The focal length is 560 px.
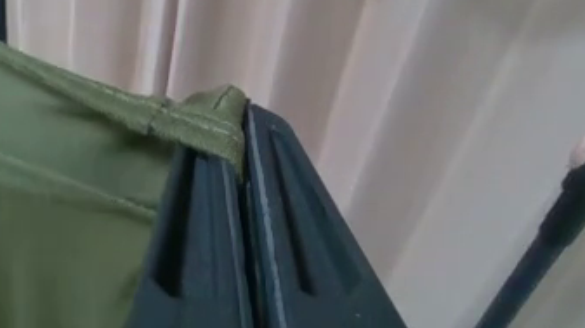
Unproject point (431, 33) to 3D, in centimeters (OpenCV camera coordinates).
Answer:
(17.4, -16.8, 75.9)

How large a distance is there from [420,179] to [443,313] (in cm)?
25.3

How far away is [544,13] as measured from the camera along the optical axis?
0.685 meters

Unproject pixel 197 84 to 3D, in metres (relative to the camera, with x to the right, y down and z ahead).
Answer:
(-0.158, -0.132, 0.913)

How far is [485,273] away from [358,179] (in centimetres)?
22.7

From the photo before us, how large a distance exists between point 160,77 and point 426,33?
446mm

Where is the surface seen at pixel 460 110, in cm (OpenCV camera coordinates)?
(21.4, -7.1, 77.8)

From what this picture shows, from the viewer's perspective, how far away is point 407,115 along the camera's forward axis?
825 millimetres

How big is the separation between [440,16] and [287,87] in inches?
9.22

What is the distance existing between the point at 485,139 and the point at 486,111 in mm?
40

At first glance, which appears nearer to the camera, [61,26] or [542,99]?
[542,99]

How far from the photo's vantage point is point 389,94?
82.7 centimetres

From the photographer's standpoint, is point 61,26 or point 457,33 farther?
point 61,26

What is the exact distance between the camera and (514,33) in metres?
0.707

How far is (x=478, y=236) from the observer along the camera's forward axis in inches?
34.24

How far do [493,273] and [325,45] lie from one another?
418mm

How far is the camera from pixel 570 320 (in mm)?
900

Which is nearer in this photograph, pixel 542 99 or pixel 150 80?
pixel 542 99

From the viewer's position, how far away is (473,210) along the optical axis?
2.781ft

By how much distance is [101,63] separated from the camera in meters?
0.957

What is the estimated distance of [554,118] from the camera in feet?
2.445
